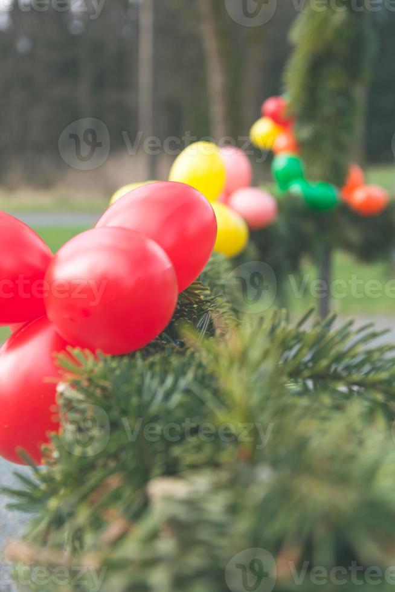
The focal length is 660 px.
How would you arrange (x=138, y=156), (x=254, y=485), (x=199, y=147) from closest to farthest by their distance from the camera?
1. (x=254, y=485)
2. (x=199, y=147)
3. (x=138, y=156)

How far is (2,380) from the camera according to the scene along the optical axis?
35.4 inches

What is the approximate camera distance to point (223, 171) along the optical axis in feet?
7.52

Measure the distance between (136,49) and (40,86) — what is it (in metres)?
3.72

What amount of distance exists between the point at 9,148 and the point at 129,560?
80.8 feet

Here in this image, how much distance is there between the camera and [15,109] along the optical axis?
76.8ft

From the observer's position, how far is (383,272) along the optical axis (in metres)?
4.89

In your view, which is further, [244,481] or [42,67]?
[42,67]

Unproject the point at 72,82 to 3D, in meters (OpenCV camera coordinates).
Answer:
(-4.64, -7.91, 24.39)

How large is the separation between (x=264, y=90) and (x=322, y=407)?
23.3 metres

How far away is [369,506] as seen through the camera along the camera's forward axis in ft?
1.46

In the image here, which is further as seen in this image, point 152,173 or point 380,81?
point 380,81

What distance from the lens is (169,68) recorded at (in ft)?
73.6

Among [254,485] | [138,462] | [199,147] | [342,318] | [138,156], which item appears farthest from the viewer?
[138,156]

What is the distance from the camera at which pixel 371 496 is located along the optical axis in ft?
1.46

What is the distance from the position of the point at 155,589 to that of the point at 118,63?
25.2 m

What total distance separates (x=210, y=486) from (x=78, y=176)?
16531 mm

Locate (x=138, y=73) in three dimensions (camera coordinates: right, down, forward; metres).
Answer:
(-2.12, -8.01, 23.67)

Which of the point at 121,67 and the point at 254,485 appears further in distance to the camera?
the point at 121,67

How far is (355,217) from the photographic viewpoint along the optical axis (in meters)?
4.03

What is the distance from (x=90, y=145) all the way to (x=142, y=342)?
58.6ft

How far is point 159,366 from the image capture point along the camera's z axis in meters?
0.69

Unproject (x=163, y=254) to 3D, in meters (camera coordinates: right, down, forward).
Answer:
(-0.04, -0.05, 0.85)
